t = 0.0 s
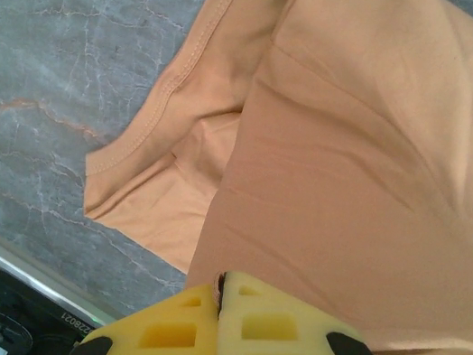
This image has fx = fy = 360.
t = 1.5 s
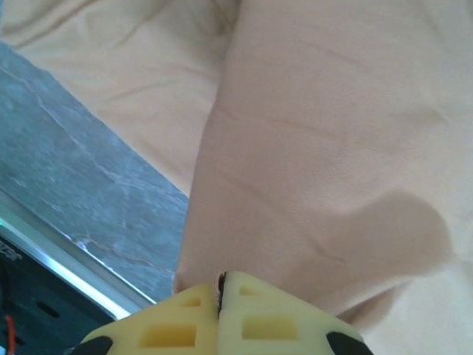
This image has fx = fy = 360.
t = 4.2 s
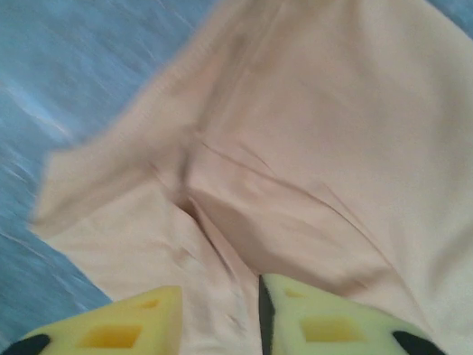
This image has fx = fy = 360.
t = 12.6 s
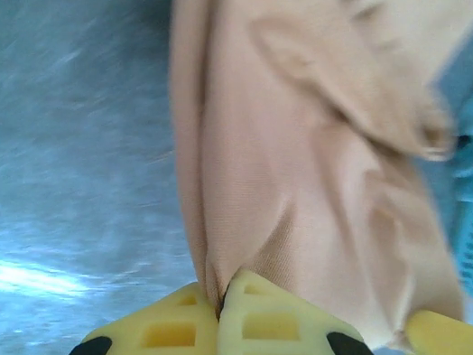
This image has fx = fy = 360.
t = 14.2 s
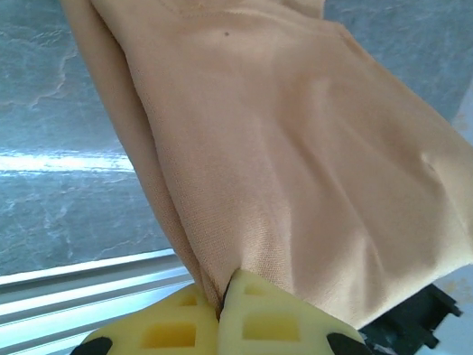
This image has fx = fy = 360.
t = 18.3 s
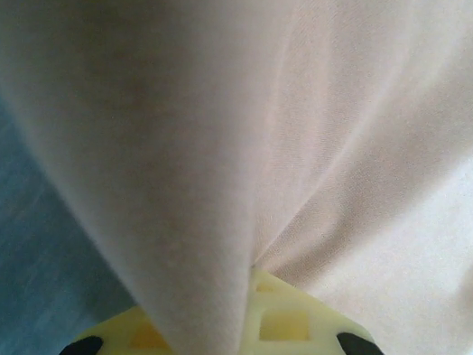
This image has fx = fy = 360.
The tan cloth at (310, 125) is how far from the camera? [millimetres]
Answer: 97
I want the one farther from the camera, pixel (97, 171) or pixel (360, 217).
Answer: pixel (360, 217)
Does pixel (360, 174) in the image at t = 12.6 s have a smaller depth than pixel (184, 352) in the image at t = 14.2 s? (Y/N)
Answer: N
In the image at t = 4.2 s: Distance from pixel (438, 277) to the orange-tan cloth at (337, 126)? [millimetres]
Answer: 88
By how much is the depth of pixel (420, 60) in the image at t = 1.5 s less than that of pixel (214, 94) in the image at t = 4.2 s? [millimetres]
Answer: 35
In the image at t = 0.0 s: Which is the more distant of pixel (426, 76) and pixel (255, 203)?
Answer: pixel (255, 203)
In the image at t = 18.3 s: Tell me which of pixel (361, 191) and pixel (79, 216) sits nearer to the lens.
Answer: pixel (79, 216)
